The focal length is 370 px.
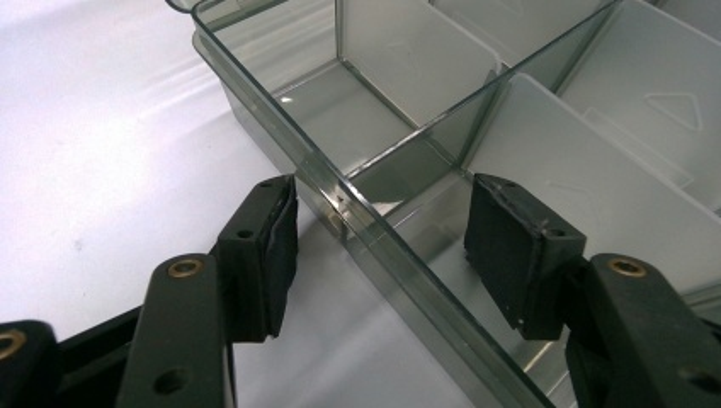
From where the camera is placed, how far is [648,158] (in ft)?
0.39

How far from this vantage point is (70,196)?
0.11 m

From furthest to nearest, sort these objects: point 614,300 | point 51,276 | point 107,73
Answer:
1. point 107,73
2. point 51,276
3. point 614,300

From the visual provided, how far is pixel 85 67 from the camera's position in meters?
0.14

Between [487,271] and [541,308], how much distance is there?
0.02 m

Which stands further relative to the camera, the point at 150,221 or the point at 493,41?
the point at 493,41

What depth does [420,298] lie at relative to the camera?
0.07 m

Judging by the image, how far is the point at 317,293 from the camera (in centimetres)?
10.2

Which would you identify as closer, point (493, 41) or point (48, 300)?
point (48, 300)

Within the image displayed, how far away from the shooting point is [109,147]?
0.402ft

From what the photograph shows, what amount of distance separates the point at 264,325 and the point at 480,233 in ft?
0.17

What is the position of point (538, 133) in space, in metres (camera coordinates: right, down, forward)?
(0.043, -0.017, 0.087)

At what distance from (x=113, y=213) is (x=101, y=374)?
2.92 inches

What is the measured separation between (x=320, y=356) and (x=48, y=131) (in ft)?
0.39

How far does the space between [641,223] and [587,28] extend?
0.06m

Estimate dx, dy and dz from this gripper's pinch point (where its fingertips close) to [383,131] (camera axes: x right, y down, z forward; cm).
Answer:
(-0.2, -3.1, 1.5)

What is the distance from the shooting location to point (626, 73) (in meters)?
0.11

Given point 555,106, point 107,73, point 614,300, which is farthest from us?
point 107,73

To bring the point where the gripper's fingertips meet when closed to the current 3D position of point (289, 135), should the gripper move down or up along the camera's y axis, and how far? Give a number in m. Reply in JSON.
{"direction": "up", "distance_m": 0.021}

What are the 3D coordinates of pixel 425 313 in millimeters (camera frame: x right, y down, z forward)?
(12, 20, 67)

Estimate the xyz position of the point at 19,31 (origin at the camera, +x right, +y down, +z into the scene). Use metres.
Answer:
(-0.135, -0.068, 0.146)

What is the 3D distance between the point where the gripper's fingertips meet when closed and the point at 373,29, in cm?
6.2

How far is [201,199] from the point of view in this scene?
115 millimetres

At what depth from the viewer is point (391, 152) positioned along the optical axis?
2.96 inches

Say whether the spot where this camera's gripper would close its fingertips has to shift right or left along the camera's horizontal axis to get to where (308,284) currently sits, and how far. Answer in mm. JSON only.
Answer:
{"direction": "left", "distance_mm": 25}

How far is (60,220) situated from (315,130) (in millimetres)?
82

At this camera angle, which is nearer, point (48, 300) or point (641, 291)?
point (641, 291)
